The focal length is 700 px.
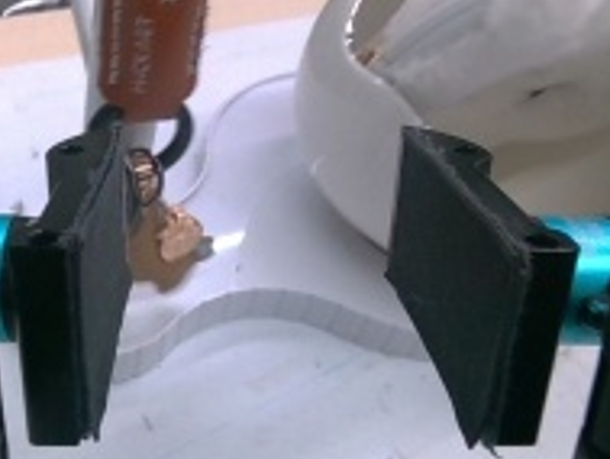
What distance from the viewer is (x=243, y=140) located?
31.3cm

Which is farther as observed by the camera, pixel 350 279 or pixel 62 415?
pixel 350 279

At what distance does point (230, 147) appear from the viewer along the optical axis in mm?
307

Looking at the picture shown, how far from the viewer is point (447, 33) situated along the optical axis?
21.0 centimetres

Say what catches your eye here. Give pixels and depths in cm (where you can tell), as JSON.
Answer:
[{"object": "brown band", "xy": [150, 37]}, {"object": "bowl", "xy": [356, 117], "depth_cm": 23.0}]

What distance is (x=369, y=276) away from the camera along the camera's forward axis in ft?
0.90

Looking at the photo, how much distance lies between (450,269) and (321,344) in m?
0.17

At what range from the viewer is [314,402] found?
0.24 meters

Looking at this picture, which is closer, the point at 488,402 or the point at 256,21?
the point at 488,402

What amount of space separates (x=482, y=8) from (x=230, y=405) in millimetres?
144

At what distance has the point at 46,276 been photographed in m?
0.07

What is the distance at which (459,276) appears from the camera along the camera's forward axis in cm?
9.5

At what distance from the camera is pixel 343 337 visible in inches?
10.50

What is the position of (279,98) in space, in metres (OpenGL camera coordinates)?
(-0.013, 0.065, -0.345)

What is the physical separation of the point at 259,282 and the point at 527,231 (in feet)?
0.58

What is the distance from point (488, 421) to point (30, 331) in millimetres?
55

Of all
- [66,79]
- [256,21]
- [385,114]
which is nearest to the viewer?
[385,114]

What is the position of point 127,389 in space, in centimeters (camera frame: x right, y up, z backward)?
(-5.8, -5.2, -22.5)
